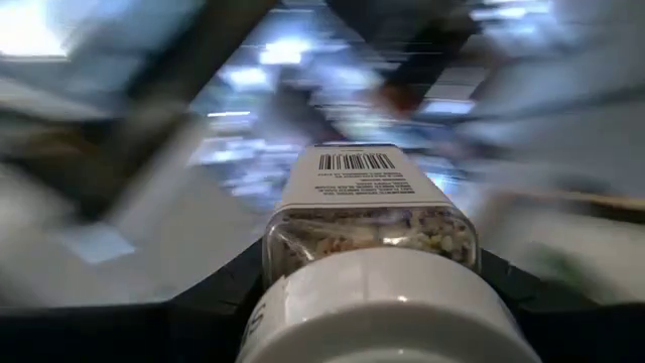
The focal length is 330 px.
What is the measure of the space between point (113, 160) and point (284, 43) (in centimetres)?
150.2

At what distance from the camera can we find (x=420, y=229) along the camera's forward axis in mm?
75

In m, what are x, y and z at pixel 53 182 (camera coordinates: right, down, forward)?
(-1.858, -0.003, 2.182)

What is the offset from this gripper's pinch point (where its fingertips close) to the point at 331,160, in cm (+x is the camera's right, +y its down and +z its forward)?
(-1.0, -2.6, 0.9)

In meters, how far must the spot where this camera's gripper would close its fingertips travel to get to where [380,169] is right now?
0.023

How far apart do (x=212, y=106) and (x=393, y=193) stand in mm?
2610

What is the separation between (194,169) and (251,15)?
121.4 cm

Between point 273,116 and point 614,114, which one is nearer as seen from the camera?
point 614,114

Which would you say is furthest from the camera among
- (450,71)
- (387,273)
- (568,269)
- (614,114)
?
(450,71)

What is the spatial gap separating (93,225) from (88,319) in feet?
9.165

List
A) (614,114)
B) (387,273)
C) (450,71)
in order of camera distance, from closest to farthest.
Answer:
(387,273)
(614,114)
(450,71)

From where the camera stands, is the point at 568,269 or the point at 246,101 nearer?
the point at 568,269

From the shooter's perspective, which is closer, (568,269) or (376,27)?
(568,269)

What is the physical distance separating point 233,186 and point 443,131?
180.8 cm

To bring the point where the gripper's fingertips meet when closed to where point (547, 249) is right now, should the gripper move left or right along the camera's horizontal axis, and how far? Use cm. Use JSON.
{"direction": "right", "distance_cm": 35.2}

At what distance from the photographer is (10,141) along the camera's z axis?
2037 millimetres

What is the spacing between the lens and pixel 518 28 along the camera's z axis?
2.619 m

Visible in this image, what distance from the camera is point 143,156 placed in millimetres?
2357

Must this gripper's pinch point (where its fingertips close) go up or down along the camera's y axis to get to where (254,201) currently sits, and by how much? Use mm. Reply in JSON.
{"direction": "down", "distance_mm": 132}

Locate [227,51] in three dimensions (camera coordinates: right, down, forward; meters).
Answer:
(-0.754, -0.953, 2.388)

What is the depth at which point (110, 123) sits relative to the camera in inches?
88.54

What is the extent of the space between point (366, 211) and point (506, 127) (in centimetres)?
267.7

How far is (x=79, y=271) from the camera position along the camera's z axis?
7.390ft

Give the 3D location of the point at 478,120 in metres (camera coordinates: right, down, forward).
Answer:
(1.263, -0.529, 2.799)

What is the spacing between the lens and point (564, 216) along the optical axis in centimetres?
55.8

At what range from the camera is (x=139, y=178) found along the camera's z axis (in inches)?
93.14

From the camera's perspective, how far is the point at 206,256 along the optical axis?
8.364 ft
